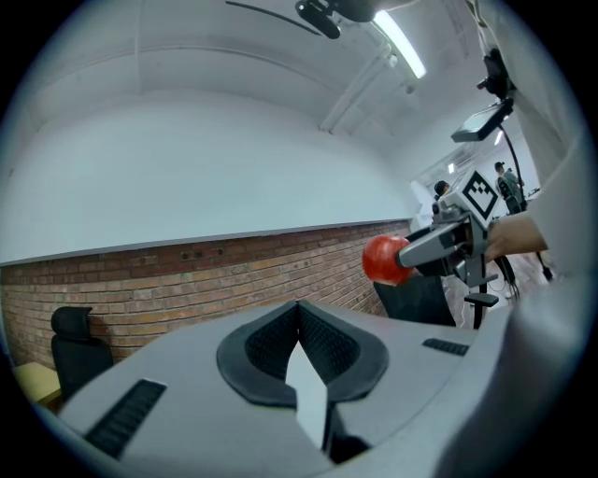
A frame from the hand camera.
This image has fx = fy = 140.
Okay, how far behind point x=196, y=194 does point x=307, y=147 sit (centimeters)? Digits only.
66
How far is it from point x=418, y=223 over to point x=307, y=147 (centimeters)? Digits only.
259
depth of point x=418, y=223 relative to point x=227, y=302, how much more
(in centimeters) Digits only.
165
Camera distance of point x=397, y=204 (centimeters)? Digits only.
205
Can you estimate how far point x=196, y=194 is from point x=227, y=302 (centimeters)? Digits only.
60
How much distance separates the camera from point x=266, y=263 (centimeters)? Digits only.
84
